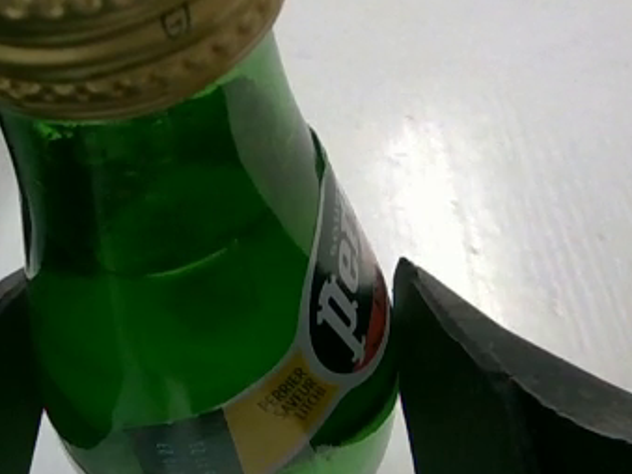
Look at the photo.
Q: From this vantage point, how far off is the spot at (508, 49) (cm)?
A: I'd say 32.4 centimetres.
Q: So how much further back is the spot at (330, 23) than the spot at (99, 387), then (cm)?
A: Approximately 23.1 centimetres.
Q: Find the depth of the spot at (468, 195). Use cm.
A: Roughly 30.6 centimetres.
